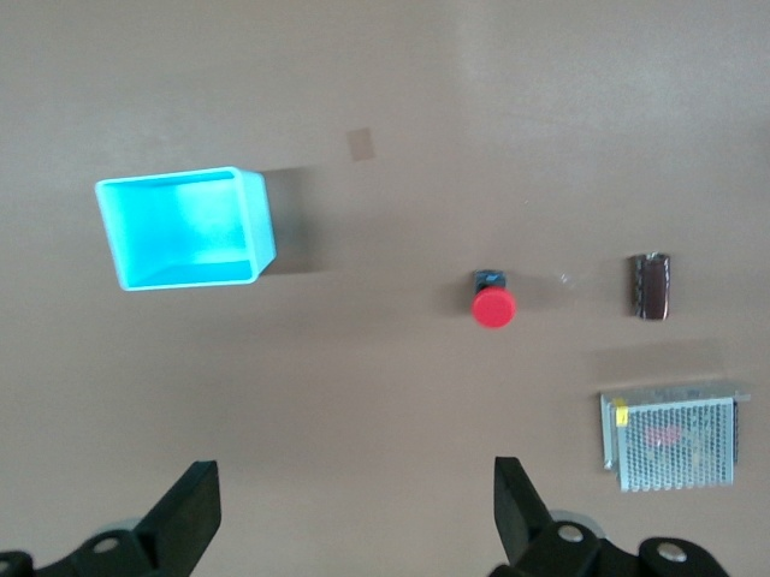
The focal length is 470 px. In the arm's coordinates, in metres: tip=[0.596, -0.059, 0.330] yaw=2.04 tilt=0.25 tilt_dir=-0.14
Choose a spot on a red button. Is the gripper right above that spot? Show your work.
Red button: at (493, 307)
Spot straight below the gripper: (426, 258)
Offset right in the picture ≈ 0.066 m
Offset up in the picture ≈ -0.027 m
Picture right, in the arm's axes = (cos(yaw), sin(yaw)) = (cos(2.04), sin(2.04)) = (-0.452, 0.892)
Picture up, in the arm's axes = (-sin(yaw), cos(yaw)) = (-0.892, -0.452)
Move = offset right * picture right + offset up * picture up = 0.066 * (-0.452, 0.892) + (-0.027) * (-0.892, -0.452) = (-0.006, 0.071) m
New position = tip + move = (0.596, -0.059) + (-0.006, 0.071) = (0.590, 0.012) m
Length of the move = sqrt((-0.006)^2 + 0.071^2) = 0.071 m
Lined up (within 0.02 m)? 0.071 >= 0.02, so no
